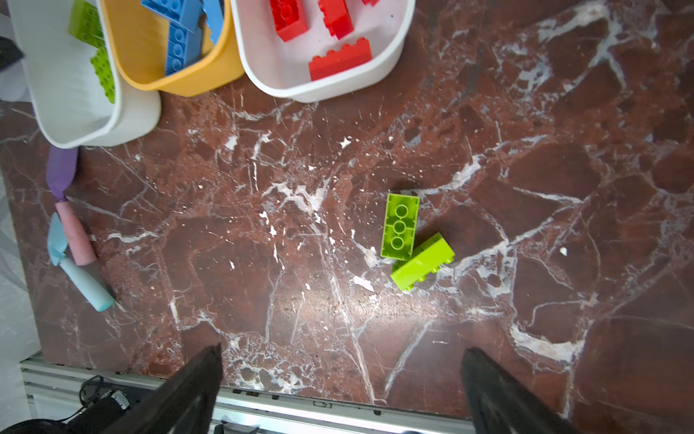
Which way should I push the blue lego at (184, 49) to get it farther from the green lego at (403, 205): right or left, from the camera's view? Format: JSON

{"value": "left"}

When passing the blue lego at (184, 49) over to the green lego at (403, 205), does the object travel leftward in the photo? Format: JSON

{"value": "no"}

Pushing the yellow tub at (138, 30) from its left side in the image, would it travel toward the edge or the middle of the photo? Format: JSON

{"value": "the middle"}

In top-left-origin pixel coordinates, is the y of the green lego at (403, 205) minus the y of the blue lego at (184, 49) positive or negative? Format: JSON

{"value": "positive"}

